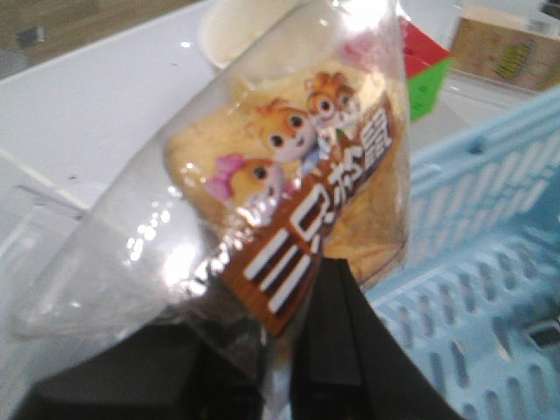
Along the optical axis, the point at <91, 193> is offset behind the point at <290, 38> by 14.3 inches.
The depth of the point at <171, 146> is 4.2 inches.
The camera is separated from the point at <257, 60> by 5.3 inches.
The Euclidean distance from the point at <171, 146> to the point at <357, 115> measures 2.0 inches.
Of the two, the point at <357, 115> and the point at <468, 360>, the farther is the point at <468, 360>.
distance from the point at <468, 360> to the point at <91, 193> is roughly 16.9 inches
